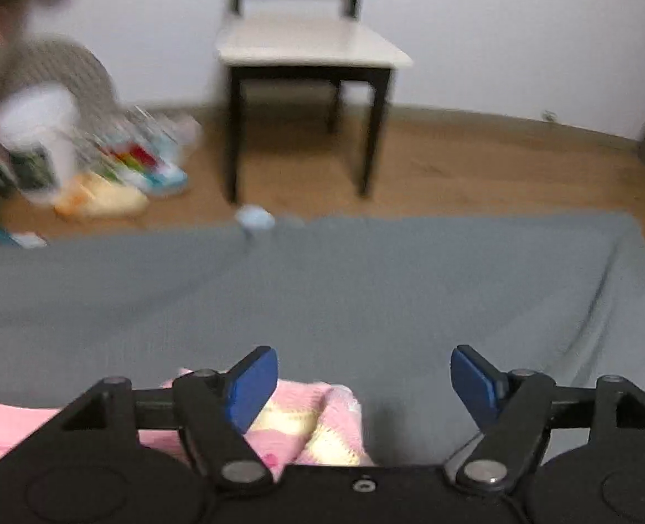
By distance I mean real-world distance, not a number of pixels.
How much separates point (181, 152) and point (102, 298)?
1.03 metres

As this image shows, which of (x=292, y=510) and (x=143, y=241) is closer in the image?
(x=292, y=510)

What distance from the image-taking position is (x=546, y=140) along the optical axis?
5.135 feet

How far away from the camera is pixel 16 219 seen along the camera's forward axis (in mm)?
906

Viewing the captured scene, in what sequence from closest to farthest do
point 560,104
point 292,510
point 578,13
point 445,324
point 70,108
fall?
point 292,510, point 445,324, point 70,108, point 578,13, point 560,104

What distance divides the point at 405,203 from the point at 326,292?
910mm

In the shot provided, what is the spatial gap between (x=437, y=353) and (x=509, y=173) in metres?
1.29

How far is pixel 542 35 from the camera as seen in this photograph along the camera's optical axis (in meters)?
1.26

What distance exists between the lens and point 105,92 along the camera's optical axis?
3.749 feet

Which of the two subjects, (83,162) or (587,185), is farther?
(587,185)

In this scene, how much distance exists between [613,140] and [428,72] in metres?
1.19

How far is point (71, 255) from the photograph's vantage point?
248mm

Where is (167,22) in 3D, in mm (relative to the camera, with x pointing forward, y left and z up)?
(1064, 507, 740)

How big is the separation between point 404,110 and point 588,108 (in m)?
0.97

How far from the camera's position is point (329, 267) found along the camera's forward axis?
262mm

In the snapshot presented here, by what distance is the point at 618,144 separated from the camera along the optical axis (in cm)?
170.7

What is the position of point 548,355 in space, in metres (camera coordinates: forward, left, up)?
(0.227, -0.142, -0.060)

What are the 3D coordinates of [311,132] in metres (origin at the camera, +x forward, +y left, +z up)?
(1.313, 0.040, 0.427)

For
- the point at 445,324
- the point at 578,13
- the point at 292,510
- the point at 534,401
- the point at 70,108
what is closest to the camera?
the point at 292,510

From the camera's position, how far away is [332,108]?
1.32m

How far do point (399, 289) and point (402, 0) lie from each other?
1.25 m

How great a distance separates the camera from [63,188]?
0.96 metres
